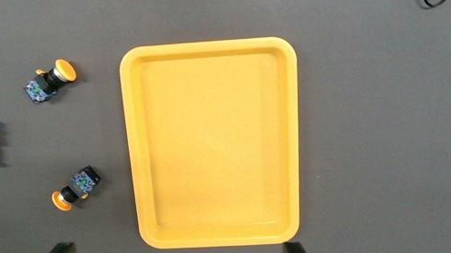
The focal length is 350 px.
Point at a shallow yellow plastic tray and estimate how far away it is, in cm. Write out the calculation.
Location: (212, 106)
Edge pixels: (207, 41), (216, 245)
Apparent span = √((216 - 207)² + (245 - 41)²) = 204 px
Physical span ≈ 33.2 cm
Distance = focal length · physical span / apparent span = 350 · 33.2 / 204 = 57.0 cm
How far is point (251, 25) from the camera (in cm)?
53.5
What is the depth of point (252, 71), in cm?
54.7
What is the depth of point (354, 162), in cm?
57.3
